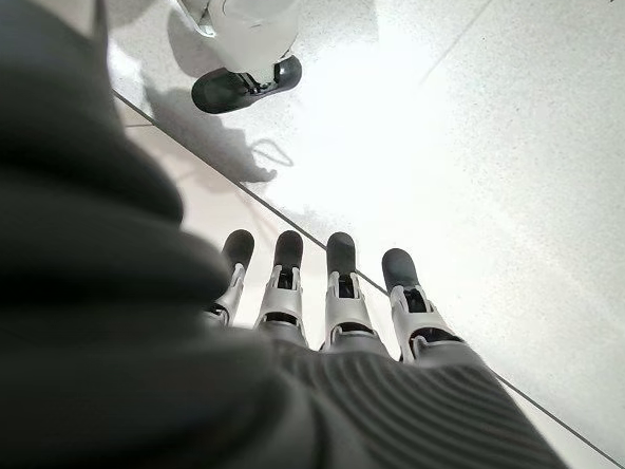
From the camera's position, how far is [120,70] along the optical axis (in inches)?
20.92

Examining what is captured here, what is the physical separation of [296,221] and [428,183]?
271 millimetres

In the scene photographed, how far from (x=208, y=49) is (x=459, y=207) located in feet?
1.829

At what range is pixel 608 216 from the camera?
0.668m

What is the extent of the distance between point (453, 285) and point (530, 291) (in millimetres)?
164

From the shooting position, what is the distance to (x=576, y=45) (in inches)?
22.24

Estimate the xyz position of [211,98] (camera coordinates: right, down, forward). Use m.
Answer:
(-0.172, -0.231, 0.525)

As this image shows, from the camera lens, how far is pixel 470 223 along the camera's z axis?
2.194 feet

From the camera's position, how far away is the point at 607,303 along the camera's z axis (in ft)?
2.405

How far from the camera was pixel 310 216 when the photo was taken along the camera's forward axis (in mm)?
654

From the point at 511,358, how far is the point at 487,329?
106mm

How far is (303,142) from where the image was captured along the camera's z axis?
604 millimetres

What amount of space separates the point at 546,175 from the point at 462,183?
154 millimetres

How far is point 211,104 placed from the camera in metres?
0.530

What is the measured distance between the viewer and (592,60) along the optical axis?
57.3cm

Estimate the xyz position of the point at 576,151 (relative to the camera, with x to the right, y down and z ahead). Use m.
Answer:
(0.490, -0.154, 0.627)

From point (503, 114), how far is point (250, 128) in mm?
461

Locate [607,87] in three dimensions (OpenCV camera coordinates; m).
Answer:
(0.517, -0.259, 0.587)
